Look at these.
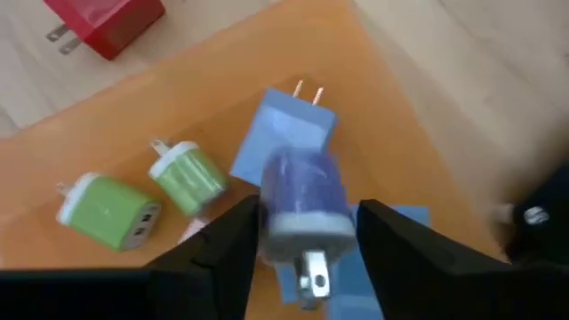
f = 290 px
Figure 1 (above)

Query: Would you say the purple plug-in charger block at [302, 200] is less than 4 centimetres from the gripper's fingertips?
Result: Yes
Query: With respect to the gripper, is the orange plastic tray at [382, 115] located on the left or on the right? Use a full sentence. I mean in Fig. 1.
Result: With respect to the fingers, the orange plastic tray at [382, 115] is located on the right.
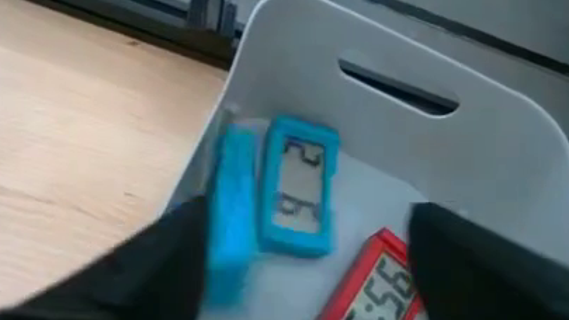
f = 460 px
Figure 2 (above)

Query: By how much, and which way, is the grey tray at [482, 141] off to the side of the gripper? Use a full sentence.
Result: The arm's lateral step to align the jaws with the grey tray at [482, 141] is 8.4 centimetres right.
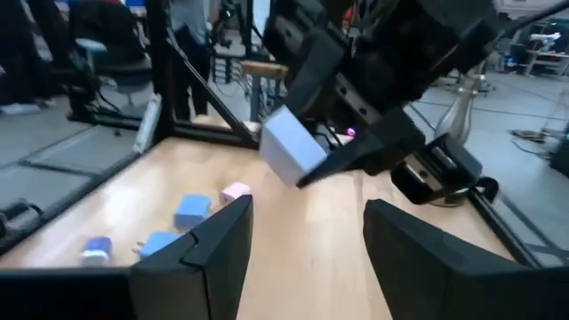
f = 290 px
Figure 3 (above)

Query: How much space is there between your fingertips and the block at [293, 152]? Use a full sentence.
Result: The gap from the gripper tips to the block at [293, 152] is around 4.4 centimetres.
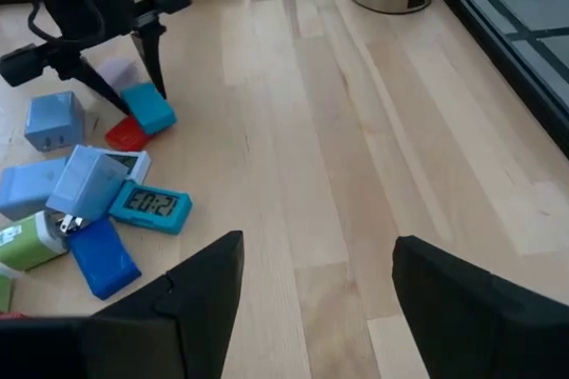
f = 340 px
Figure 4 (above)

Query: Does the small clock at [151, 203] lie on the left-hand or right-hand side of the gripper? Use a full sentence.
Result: For alignment with the small clock at [151, 203], the direction of travel is left.
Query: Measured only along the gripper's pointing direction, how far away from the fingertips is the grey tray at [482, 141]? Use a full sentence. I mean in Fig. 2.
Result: The axial distance from the jaws to the grey tray at [482, 141] is 9.2 centimetres.
